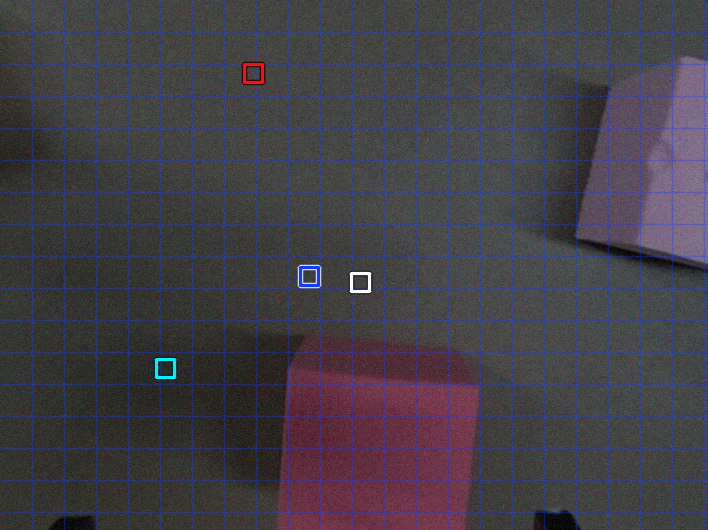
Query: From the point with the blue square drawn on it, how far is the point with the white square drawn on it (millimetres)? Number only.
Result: 20
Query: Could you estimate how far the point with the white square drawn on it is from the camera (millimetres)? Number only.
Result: 285
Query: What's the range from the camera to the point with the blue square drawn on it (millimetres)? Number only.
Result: 285
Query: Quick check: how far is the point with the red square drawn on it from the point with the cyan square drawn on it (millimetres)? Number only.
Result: 118
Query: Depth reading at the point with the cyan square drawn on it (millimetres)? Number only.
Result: 289
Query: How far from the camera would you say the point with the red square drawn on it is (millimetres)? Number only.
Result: 280
